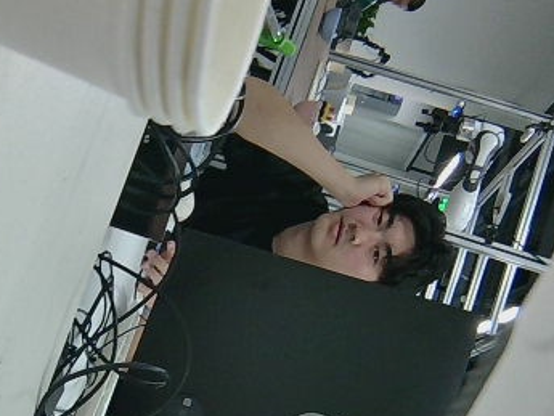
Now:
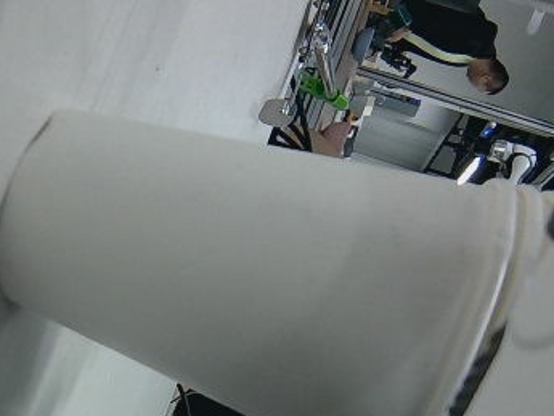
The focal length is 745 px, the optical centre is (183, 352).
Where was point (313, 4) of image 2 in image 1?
out of view
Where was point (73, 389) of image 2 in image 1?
out of view
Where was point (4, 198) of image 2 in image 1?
out of view
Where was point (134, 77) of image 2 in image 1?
out of view
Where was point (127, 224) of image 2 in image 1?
out of view
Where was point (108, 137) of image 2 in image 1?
out of view
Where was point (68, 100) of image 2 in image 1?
out of view
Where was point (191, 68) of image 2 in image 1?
out of view
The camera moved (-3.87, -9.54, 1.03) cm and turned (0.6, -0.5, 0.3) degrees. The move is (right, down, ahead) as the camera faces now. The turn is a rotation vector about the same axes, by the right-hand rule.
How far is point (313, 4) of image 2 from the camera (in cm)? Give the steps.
In image 1: out of view, so can't triangulate
Depth by eye ≈ 58.0 cm
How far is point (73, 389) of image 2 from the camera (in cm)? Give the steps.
In image 1: out of view, so can't triangulate
Depth by eye ≈ 28.3 cm
